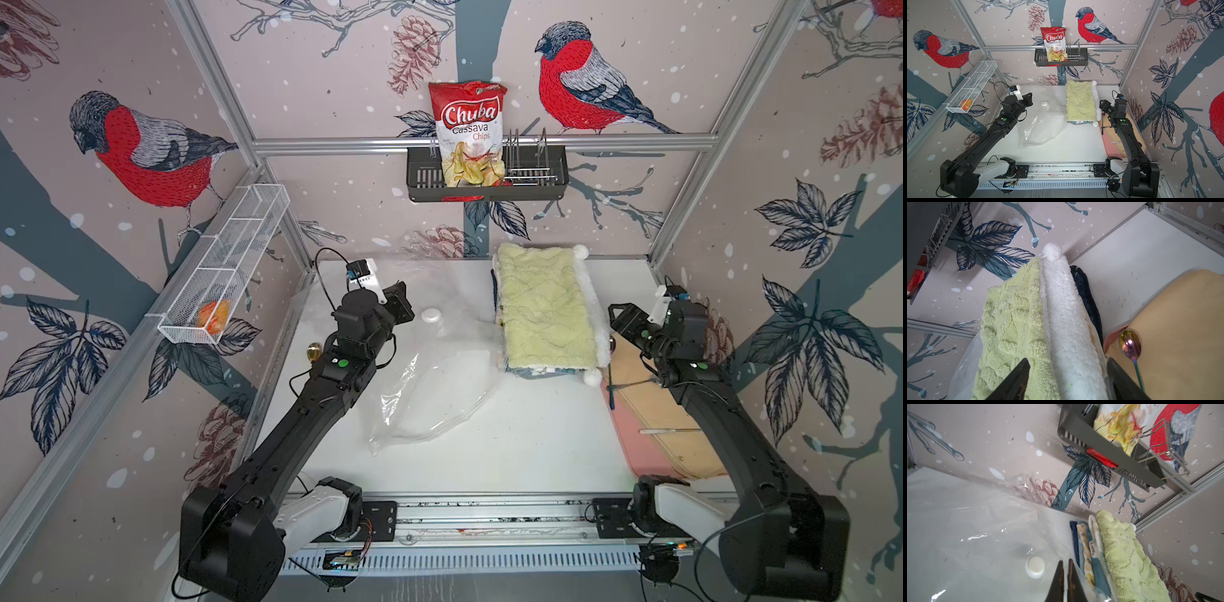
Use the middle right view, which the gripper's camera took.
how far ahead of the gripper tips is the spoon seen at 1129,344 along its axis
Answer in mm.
~99 millimetres
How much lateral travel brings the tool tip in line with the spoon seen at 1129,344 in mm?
right: 125 millimetres
